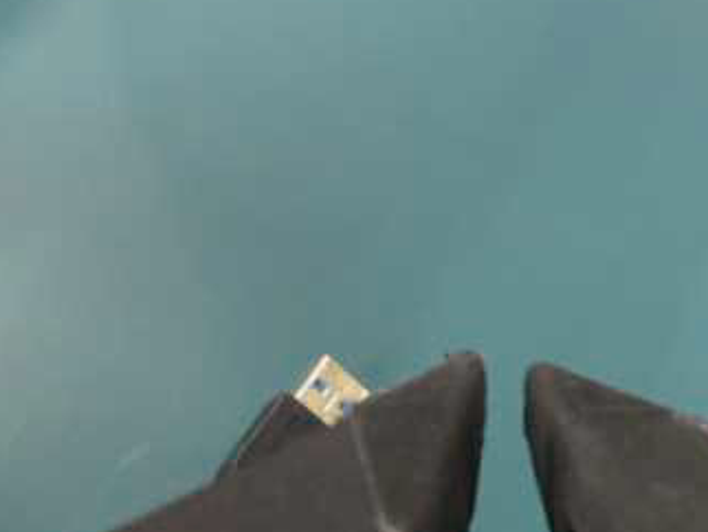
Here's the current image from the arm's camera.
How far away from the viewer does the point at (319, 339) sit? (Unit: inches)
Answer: 10.9
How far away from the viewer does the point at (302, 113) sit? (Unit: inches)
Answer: 12.4
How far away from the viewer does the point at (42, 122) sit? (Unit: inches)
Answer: 11.8
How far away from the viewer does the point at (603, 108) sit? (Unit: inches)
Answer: 13.2
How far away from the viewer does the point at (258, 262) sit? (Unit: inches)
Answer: 11.2
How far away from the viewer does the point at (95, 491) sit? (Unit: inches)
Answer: 9.7
